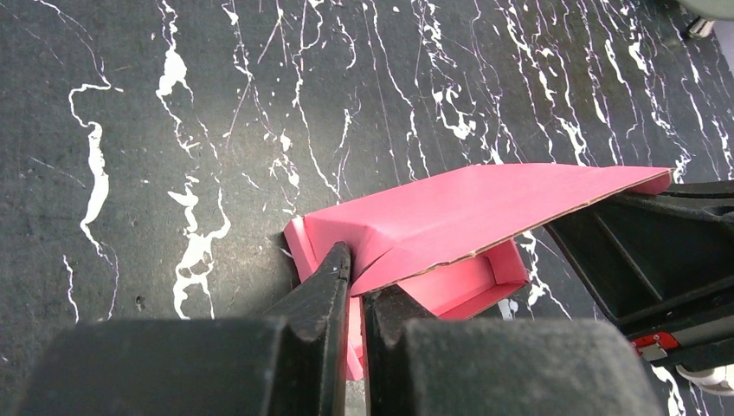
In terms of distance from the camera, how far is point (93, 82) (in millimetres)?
179

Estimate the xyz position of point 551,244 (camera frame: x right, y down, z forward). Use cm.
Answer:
(14.6, 2.5, 28.4)

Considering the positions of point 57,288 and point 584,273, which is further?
point 584,273

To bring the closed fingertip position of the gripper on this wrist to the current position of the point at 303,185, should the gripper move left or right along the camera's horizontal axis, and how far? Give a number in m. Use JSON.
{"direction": "left", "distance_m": 0.030}

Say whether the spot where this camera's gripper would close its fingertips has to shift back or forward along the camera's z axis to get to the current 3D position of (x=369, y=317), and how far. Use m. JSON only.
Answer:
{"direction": "back", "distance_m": 0.065}

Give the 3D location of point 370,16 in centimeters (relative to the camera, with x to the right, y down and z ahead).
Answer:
(0.7, -13.9, 26.6)

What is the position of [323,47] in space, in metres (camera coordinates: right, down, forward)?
(-0.024, -0.106, 0.241)

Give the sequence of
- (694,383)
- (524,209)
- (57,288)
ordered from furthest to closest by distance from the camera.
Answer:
(694,383) → (57,288) → (524,209)

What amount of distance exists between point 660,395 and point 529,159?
0.213 meters

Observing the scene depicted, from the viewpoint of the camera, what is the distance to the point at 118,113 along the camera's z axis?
18.0 centimetres

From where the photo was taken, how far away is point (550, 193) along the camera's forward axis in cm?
14.1

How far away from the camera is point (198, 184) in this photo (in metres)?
0.188

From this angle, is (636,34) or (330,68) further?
(636,34)

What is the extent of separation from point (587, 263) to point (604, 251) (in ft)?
0.033

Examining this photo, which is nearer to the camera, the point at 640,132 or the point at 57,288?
the point at 57,288

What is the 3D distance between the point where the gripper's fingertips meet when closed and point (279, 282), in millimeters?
61

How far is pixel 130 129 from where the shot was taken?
0.181m

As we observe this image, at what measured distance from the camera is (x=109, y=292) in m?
0.161

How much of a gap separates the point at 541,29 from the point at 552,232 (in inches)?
9.90

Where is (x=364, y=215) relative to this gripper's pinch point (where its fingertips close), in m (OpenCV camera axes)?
(0.004, -0.016, 0.009)

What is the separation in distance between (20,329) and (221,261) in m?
0.079

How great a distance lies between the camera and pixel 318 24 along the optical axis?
24.5 cm

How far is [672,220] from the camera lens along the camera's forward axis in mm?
160

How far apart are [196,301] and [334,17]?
0.198 metres

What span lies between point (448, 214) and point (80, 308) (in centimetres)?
15.6

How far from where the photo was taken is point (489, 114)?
291 millimetres

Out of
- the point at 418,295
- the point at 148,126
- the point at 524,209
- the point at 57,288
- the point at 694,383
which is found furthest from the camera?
the point at 694,383
